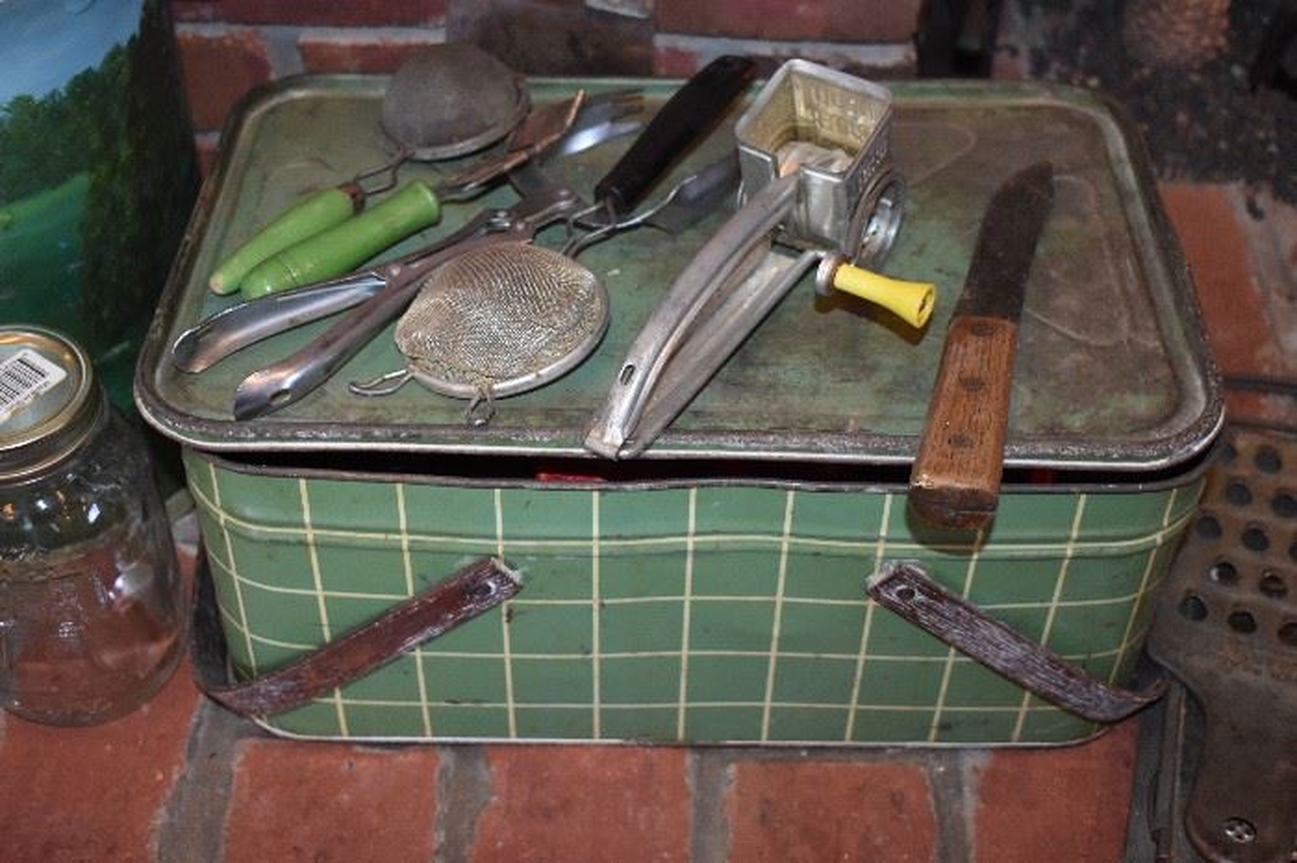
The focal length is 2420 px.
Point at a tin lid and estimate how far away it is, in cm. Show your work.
Location: (803, 350)
Edge pixels: (158, 313), (1196, 306)
Size in the image = sqrt((1196 - 158)**2 + (313 - 306)**2) = 1038 px
Real size ~ 38.7 cm
Distance from the camera = focal length * real size / size in the image = 2420 * 38.7 / 1038 = 90.2 cm
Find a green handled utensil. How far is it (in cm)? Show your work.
Location: (415, 206)
Edge pixels: (245, 295), (623, 91)
Size in the image = sqrt((623 - 245)**2 + (295 - 91)**2) = 430 px
Real size ~ 16.5 cm
Distance from the camera = focal length * real size / size in the image = 2420 * 16.5 / 430 = 92.9 cm
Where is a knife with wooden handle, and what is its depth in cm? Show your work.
Location: (981, 362)
Edge pixels: (944, 525), (1025, 169)
Size in the image = sqrt((1025 - 944)**2 + (525 - 169)**2) = 365 px
Real size ~ 12.9 cm
Distance from the camera = focal length * real size / size in the image = 2420 * 12.9 / 365 = 85.5 cm
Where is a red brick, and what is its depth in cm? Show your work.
Location: (784, 52)
Edge pixels: (653, 54), (916, 60)
Size in the image = sqrt((916 - 653)**2 + (60 - 54)**2) = 263 px
Real size ~ 11.7 cm
Distance from the camera = focal length * real size / size in the image = 2420 * 11.7 / 263 = 107.7 cm
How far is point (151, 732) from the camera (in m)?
0.996
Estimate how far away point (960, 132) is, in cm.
99.7
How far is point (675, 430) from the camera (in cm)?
85.8
